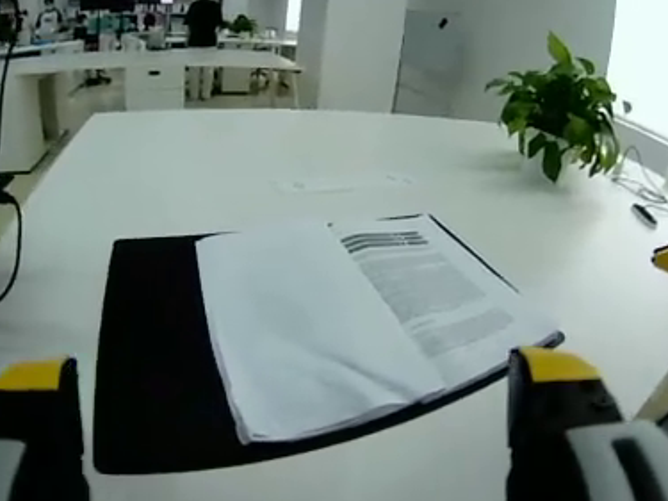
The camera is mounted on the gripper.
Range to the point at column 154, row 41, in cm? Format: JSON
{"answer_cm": 304.8}
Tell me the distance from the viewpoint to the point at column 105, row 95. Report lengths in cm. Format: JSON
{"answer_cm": 388.8}
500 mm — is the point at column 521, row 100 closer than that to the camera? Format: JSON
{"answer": false}
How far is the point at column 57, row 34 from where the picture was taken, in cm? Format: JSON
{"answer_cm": 372.2}
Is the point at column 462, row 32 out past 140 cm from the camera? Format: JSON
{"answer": true}
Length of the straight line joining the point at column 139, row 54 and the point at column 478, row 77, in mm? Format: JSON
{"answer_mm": 2832}
